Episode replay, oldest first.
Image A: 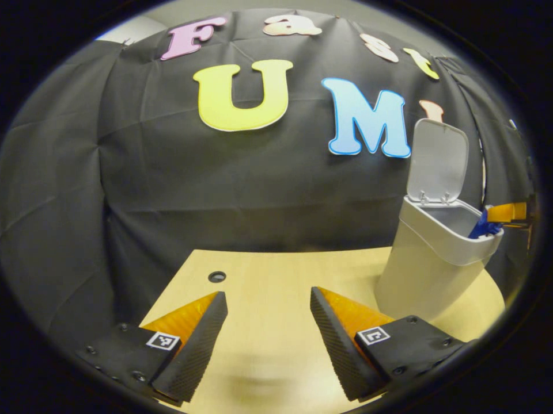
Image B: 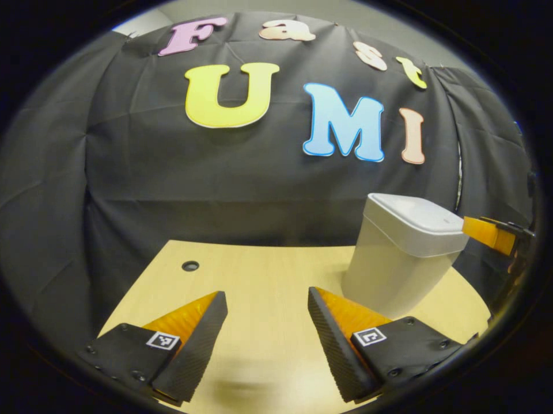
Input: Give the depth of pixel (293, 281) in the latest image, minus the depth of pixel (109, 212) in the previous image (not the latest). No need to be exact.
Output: -6 inches.
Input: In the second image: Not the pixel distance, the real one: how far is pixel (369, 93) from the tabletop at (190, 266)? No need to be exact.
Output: 41 inches.
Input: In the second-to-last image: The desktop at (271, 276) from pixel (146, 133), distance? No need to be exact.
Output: 31 inches.
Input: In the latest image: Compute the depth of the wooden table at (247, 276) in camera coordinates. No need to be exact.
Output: 20 inches.
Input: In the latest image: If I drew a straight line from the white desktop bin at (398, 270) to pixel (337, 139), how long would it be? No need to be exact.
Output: 22 inches.
